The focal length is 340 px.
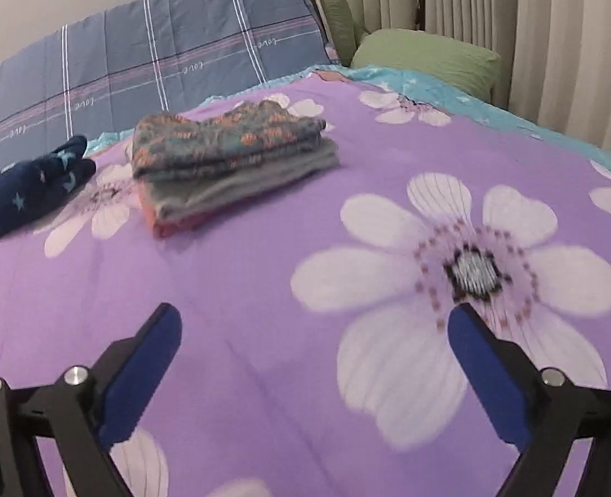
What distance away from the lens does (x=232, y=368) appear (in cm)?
20.0

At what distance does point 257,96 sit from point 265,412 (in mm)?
680

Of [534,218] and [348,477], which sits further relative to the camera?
[534,218]

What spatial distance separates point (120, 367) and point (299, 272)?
0.18 m

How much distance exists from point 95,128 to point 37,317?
0.78 metres

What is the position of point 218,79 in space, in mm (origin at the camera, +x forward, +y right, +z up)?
(922, -269, 509)

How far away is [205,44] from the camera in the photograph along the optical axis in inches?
35.80

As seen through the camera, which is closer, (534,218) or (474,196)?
(534,218)

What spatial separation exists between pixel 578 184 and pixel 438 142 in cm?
19.1

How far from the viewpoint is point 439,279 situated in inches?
8.63

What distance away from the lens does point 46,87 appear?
0.76m

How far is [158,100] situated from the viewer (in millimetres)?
877

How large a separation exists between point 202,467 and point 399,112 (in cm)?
59.9

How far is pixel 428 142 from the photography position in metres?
0.41

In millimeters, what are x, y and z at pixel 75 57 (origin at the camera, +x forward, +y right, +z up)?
(778, -749, 582)

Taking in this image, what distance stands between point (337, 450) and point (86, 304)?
248 mm

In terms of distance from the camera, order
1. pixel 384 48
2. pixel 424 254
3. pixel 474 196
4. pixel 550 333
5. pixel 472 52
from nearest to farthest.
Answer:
pixel 550 333
pixel 424 254
pixel 474 196
pixel 472 52
pixel 384 48

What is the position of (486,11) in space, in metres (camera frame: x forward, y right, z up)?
(0.663, 0.497, 0.629)

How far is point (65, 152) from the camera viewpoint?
45.1 cm

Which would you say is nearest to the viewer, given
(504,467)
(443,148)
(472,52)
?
(504,467)

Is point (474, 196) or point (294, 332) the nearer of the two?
point (294, 332)

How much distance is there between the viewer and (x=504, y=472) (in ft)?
0.41

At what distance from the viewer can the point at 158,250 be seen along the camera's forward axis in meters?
0.31
